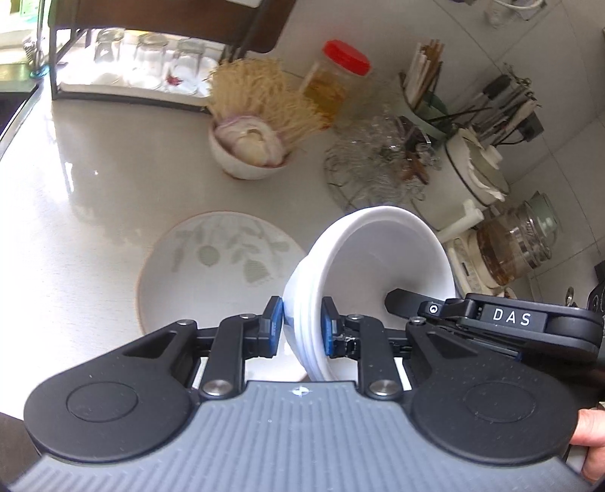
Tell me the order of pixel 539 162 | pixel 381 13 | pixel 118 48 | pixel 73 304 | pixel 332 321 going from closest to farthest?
pixel 332 321, pixel 73 304, pixel 118 48, pixel 381 13, pixel 539 162

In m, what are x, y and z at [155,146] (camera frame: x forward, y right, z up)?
(0.334, -0.198, 0.122)

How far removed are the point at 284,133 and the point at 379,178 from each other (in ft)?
0.51

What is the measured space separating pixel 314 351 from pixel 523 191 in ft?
4.08

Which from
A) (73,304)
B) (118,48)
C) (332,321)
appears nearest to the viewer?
(332,321)

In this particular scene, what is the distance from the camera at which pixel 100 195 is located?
0.27m

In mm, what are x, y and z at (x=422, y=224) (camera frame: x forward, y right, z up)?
(164, 74, 7)

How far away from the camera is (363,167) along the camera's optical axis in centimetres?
40.7

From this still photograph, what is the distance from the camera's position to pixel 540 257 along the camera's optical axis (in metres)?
0.44

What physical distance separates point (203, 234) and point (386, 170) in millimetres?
272

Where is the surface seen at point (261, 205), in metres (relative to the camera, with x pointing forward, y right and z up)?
(0.382, -0.055, 0.043)

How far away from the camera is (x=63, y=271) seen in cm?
20.9

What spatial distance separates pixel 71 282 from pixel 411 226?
1.007ft

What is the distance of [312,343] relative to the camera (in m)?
0.11

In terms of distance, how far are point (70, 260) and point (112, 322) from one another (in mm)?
81

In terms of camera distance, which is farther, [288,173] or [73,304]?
[288,173]

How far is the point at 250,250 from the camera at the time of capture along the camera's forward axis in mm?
305

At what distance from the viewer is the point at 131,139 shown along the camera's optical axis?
0.32 m

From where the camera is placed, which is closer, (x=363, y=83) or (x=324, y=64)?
(x=324, y=64)

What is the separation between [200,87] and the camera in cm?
39.9

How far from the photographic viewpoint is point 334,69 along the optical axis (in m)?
0.43

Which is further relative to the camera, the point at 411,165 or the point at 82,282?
the point at 411,165

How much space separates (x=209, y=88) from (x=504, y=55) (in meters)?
0.68
